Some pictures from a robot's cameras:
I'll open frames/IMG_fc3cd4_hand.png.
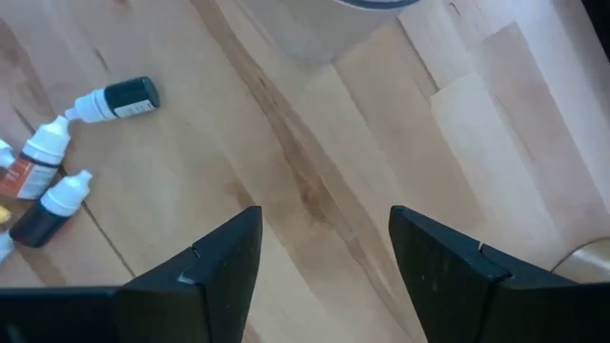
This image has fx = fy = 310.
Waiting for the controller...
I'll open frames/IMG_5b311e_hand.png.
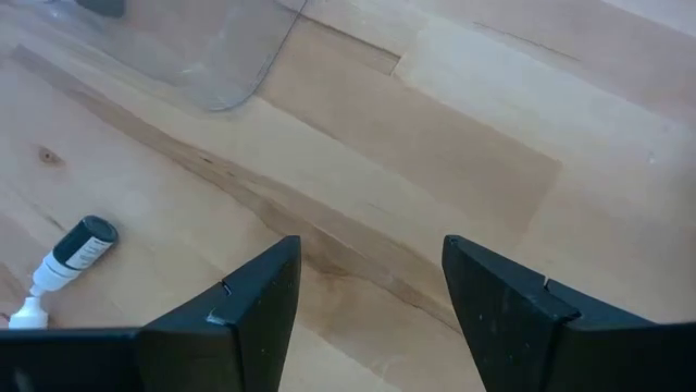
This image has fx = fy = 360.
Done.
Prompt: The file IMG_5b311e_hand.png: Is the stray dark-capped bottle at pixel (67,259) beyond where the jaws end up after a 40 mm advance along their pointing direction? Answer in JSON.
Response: {"estimate": true}

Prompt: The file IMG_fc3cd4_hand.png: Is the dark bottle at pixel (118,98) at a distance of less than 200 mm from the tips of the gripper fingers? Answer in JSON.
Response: {"estimate": true}

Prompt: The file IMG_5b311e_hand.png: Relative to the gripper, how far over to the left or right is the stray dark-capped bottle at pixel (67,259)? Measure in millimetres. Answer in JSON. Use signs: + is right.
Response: {"right_mm": -151}

